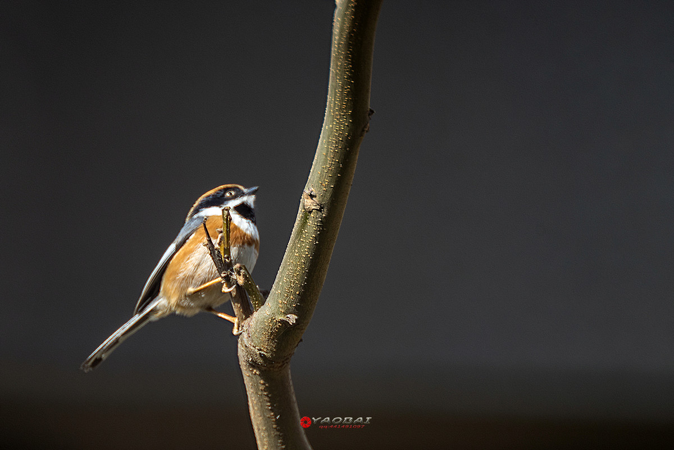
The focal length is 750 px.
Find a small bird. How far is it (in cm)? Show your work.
Position in the image: (192, 265)
Edge pixels: (89, 370), (256, 187)
Size in the image = √((256 − 89)² + (370 − 187)²) = 248 px
Physical size ≈ 10.0 cm
Distance = focal length × physical size / size in the image = 750 × 10.0 / 248 = 30.2 cm
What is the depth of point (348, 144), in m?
0.18
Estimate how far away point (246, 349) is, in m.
0.20
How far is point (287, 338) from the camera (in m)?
0.20
